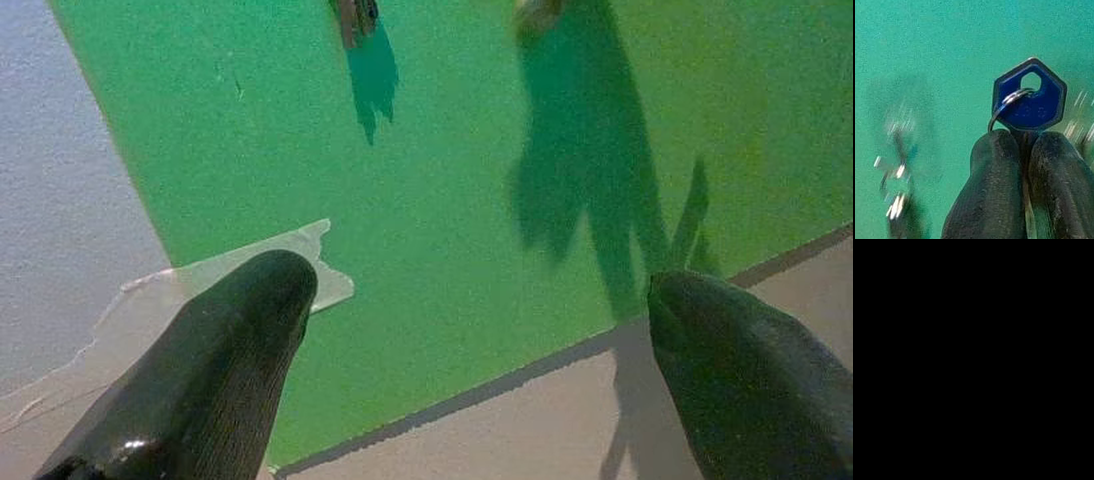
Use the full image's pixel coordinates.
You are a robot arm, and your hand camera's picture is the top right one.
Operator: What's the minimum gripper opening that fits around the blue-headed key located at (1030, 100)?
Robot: 0.9 inches
